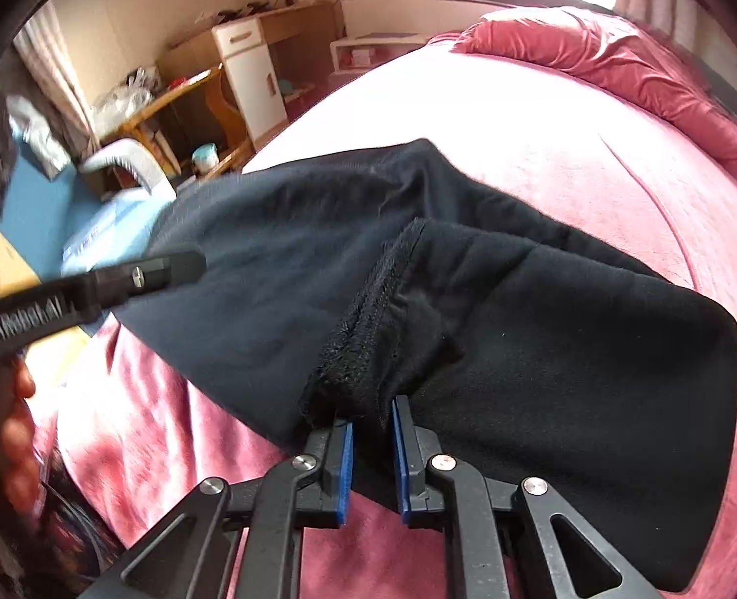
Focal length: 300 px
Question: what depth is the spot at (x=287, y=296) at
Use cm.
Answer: 17.5 cm.

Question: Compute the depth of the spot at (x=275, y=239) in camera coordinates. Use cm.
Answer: 20.4 cm.

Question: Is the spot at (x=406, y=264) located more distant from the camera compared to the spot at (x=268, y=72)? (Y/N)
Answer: N.

